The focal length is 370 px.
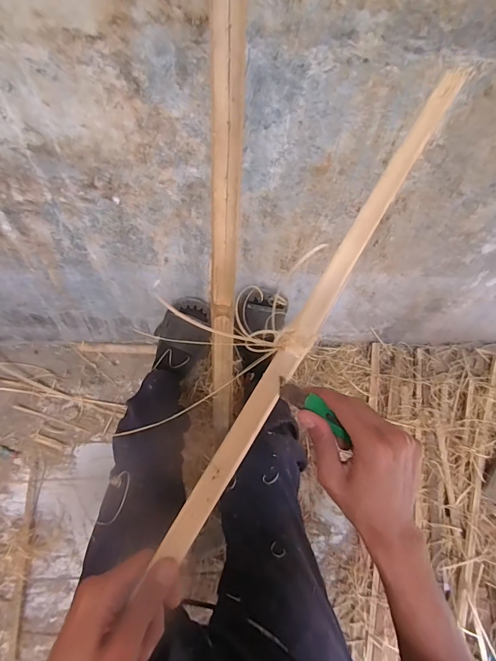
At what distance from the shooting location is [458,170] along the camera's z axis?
68.2cm

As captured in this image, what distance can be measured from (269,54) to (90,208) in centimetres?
42.1

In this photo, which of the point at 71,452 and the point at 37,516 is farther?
the point at 71,452

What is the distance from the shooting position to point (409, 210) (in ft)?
2.50

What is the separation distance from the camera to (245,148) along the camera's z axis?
63.5cm

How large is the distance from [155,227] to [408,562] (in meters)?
0.69

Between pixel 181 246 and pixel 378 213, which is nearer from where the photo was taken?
pixel 378 213

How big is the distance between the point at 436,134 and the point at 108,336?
936 millimetres

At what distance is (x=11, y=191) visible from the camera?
68.4 cm

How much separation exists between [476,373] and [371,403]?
1.145 feet

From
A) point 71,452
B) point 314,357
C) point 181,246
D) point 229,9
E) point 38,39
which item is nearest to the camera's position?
point 229,9

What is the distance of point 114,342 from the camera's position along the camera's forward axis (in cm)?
110.9

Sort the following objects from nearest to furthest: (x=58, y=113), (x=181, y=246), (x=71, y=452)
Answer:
1. (x=58, y=113)
2. (x=181, y=246)
3. (x=71, y=452)

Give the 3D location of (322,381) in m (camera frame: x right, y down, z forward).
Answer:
(0.211, 0.146, 1.058)

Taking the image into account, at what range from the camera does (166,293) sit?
0.93 m

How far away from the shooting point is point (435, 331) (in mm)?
1144

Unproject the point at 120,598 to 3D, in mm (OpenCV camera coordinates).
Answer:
(-104, 218, 303)

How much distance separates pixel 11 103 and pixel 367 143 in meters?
0.56

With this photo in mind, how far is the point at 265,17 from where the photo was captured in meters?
0.49

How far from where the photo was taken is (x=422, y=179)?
27.42 inches

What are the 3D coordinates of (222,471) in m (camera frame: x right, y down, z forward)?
(-0.024, 0.128, 0.336)

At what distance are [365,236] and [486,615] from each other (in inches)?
36.32

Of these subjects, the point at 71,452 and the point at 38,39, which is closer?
the point at 38,39
